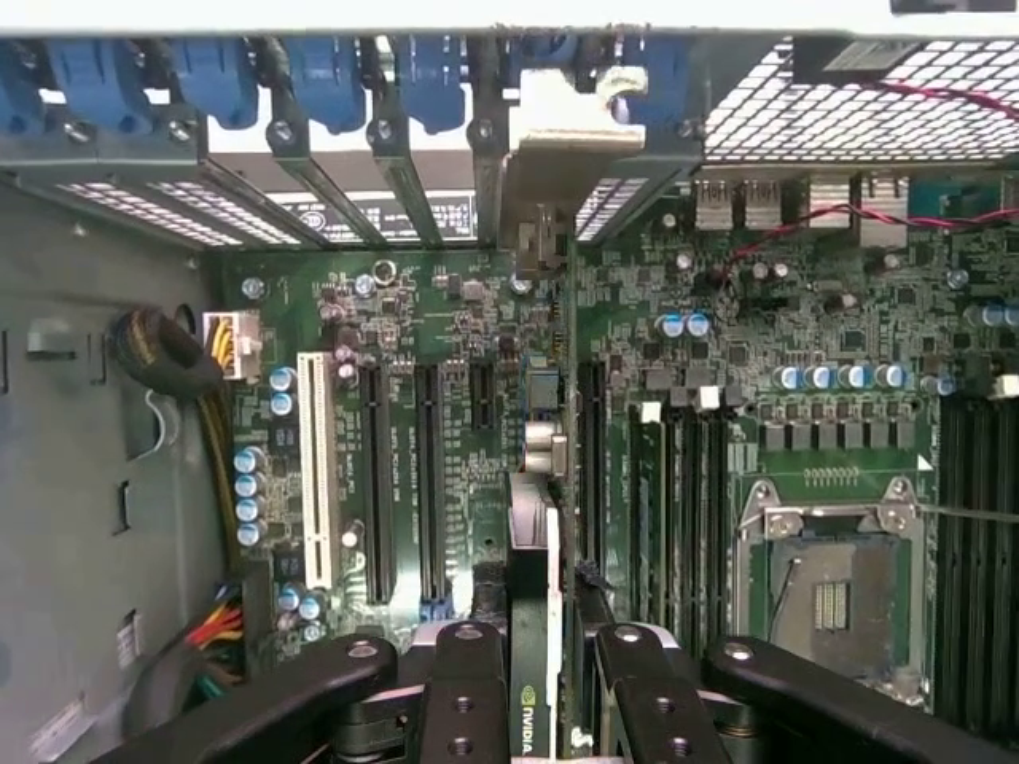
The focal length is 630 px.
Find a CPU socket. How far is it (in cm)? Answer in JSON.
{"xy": [828, 589], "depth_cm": 24.8}
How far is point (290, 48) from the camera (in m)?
0.11
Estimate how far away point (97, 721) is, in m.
0.17
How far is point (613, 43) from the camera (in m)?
0.11
